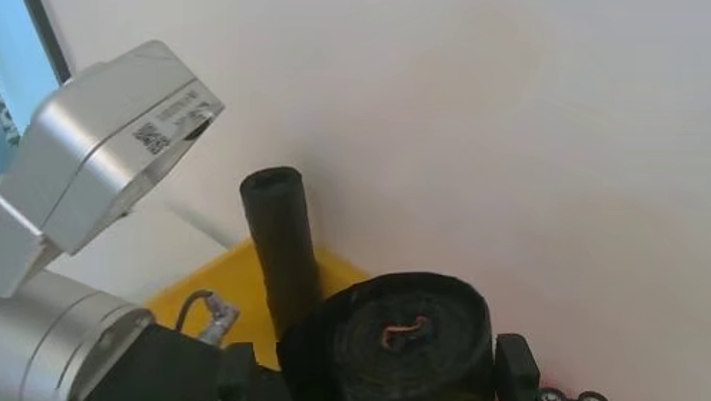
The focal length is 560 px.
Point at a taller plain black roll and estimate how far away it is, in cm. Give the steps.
Location: (272, 192)
Edge pixels: (259, 256), (311, 244)
Apparent span = sqrt((311 - 259)**2 + (256 - 244)**2) = 53 px
True span ~ 4.1 cm
Distance from the camera = focal length * true span / apparent span = 560 * 4.1 / 53 = 43.3 cm
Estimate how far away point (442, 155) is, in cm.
34.2
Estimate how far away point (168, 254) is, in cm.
62.4
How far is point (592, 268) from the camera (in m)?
0.302
